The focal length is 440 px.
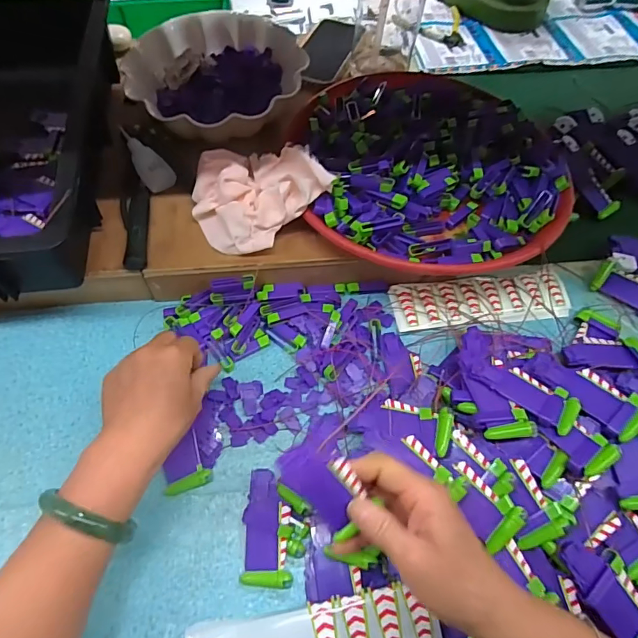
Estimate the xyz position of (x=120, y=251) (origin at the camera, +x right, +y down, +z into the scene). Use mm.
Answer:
(-213, -73, 457)

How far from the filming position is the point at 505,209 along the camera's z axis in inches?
19.68

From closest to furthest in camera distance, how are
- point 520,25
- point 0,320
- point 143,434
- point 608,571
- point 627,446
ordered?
point 143,434
point 608,571
point 627,446
point 0,320
point 520,25

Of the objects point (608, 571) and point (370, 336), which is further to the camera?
point (370, 336)

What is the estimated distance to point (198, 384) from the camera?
1.279 ft

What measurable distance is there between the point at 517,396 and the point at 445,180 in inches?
9.31

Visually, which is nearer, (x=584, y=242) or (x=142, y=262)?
(x=142, y=262)

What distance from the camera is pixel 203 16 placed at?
578mm

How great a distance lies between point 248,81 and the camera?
0.550m

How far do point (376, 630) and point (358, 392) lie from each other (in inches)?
7.75

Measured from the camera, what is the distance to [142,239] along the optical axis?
451mm

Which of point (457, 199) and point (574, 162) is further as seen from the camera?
point (574, 162)

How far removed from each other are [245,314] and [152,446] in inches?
7.01

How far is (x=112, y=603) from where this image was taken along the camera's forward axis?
0.358 meters

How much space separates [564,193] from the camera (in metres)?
0.499

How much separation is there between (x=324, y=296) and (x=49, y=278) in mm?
275

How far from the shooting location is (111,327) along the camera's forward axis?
476mm

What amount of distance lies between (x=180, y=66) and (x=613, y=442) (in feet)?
2.033

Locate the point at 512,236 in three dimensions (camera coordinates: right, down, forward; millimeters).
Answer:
(202, -88, 480)

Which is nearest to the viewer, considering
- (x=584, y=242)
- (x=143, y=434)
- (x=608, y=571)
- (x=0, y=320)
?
(x=143, y=434)

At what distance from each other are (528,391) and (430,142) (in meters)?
0.292

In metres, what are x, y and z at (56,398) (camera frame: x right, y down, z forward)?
(-0.268, 0.081, 0.433)

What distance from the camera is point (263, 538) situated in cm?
37.8
